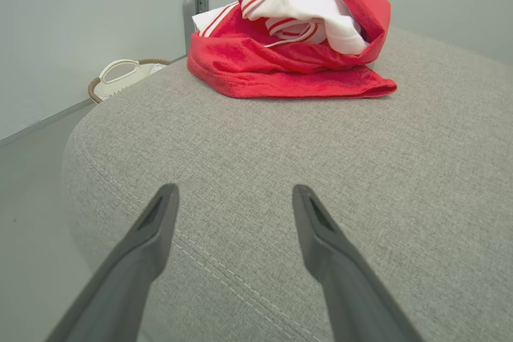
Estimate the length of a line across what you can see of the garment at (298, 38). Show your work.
Physical size ≈ 18.0 cm
Endpoints: (191, 38), (385, 38)
Apparent size = 385 - 191 = 194 px
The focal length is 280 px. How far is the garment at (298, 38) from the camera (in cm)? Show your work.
Depth = focal length · physical size / apparent size = 280 · 18.0 / 194 = 26.0 cm
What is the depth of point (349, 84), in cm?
25.7
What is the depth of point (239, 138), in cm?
22.5
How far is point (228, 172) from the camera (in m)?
0.206
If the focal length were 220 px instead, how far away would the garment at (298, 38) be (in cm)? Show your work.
Depth = focal length · physical size / apparent size = 220 · 18.0 / 194 = 20.4 cm
